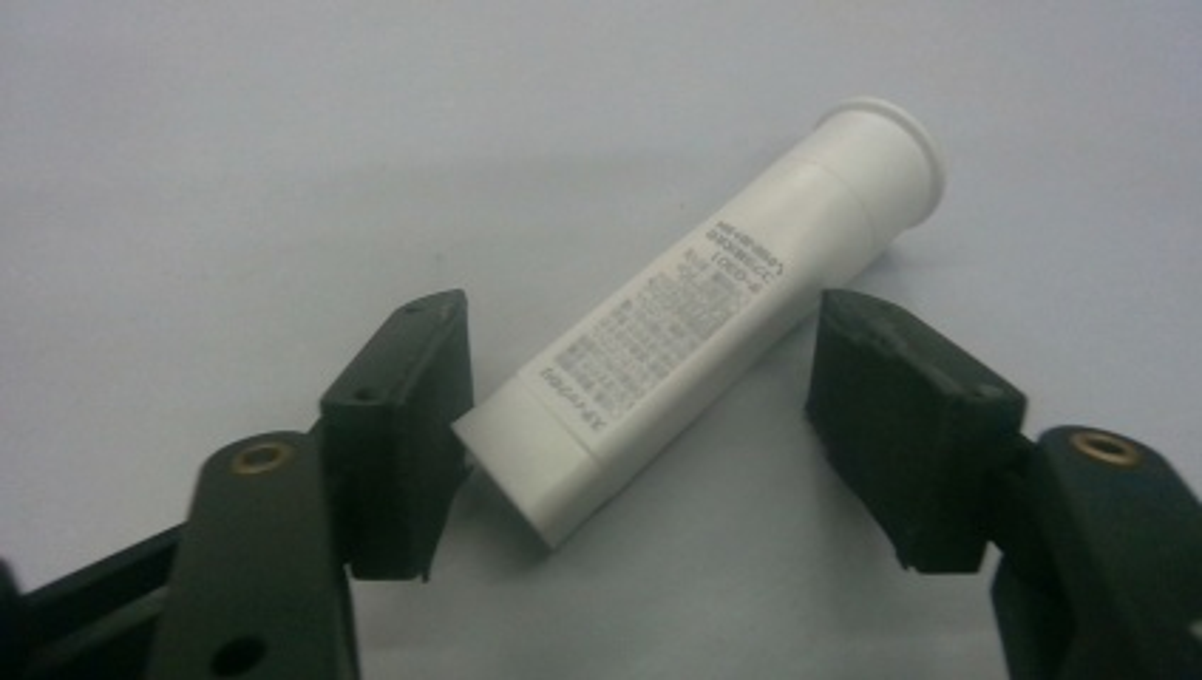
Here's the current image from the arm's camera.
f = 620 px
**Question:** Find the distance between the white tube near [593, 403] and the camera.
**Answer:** 8.3 cm

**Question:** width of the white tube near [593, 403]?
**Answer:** 2.0 cm

